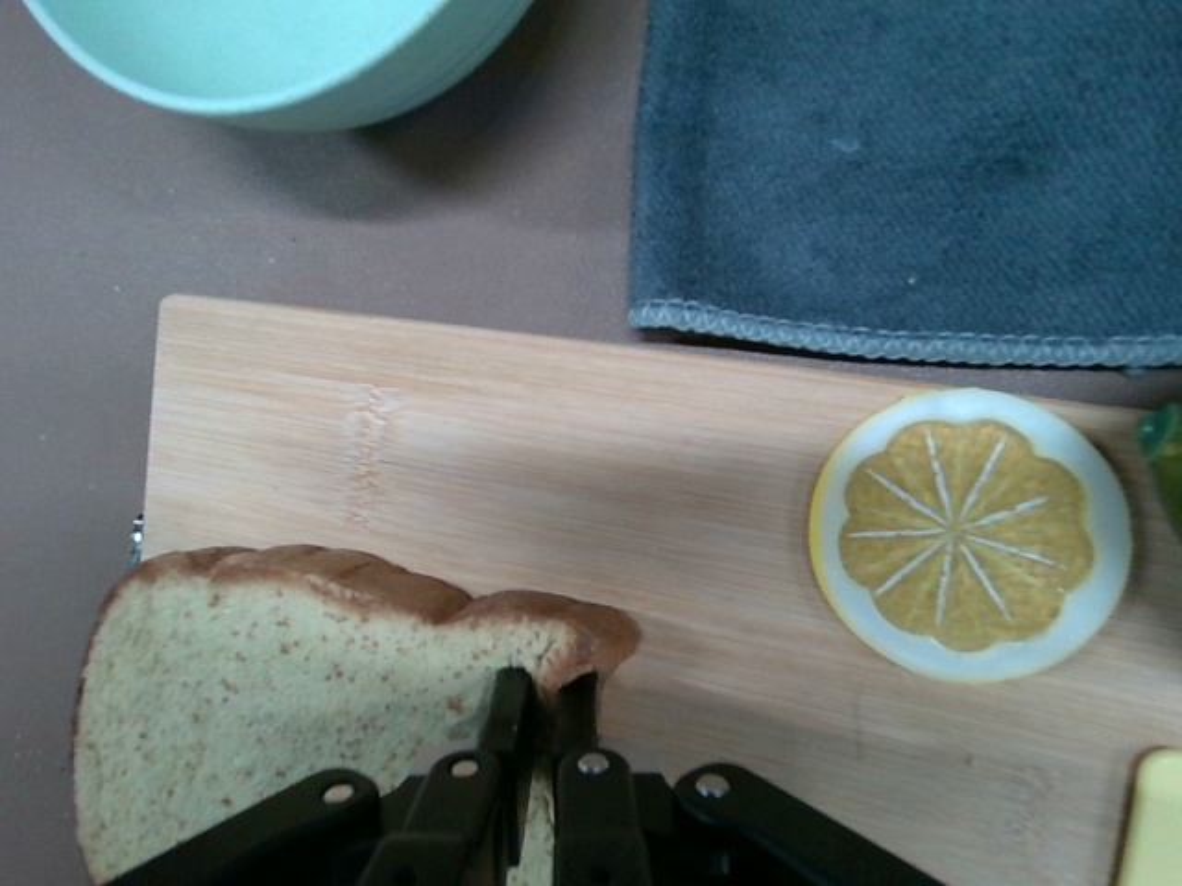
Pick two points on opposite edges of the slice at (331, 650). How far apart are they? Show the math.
True span ~ 5.7 cm
Edge pixels: (298, 547), (372, 777)
Span in the image = sqrt((372 - 298)**2 + (777 - 547)**2) = 242 px
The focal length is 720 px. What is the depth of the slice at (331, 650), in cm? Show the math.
Distance = focal length * true span / span in the image = 720 * 5.7 / 242 = 17.0 cm
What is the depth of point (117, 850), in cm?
18.0
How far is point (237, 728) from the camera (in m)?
0.17
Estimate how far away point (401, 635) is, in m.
0.16
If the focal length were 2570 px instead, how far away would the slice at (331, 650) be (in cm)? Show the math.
Distance = focal length * true span / span in the image = 2570 * 5.7 / 242 = 60.5 cm
